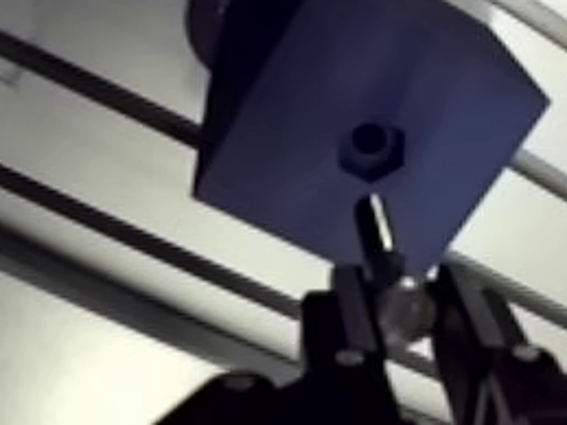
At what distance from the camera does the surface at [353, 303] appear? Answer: 0.159 m.
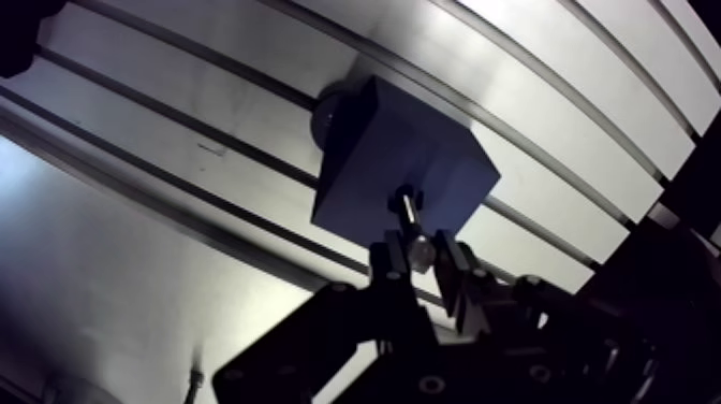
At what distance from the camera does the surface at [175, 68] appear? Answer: 0.247 m.
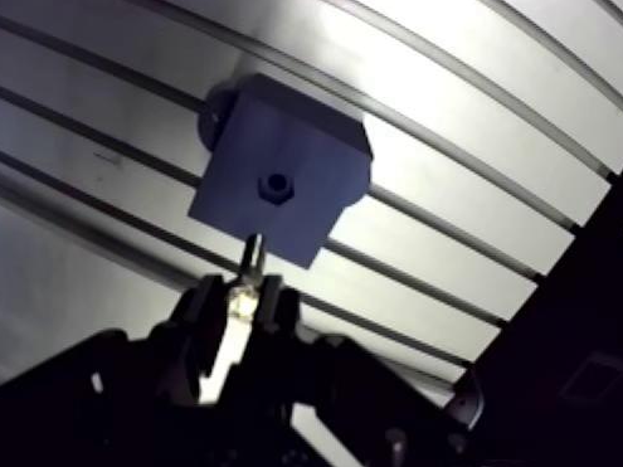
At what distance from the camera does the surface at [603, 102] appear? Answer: 0.284 m.
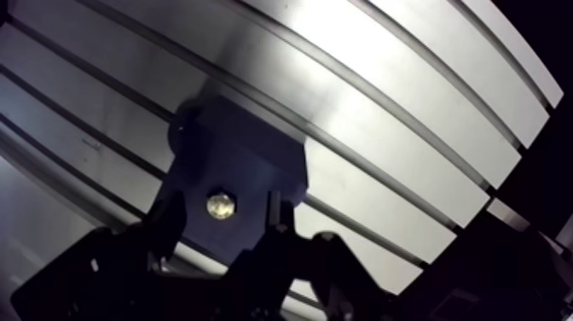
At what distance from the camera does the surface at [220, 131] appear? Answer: 0.180 m.
